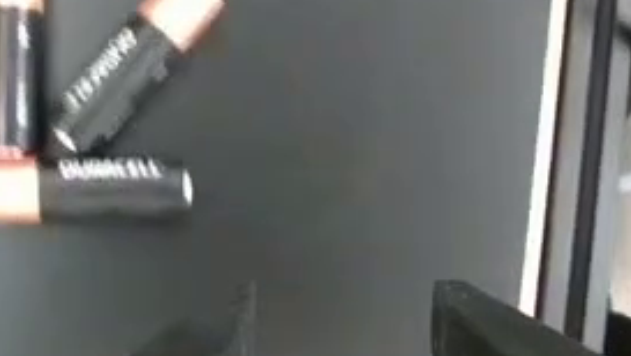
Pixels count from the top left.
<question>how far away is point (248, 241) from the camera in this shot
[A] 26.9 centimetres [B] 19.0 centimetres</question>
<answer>B</answer>
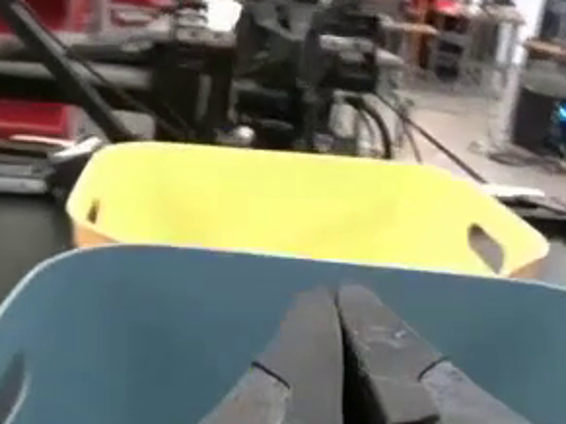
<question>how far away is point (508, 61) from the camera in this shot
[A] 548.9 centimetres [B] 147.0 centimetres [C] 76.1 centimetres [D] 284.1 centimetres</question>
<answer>A</answer>
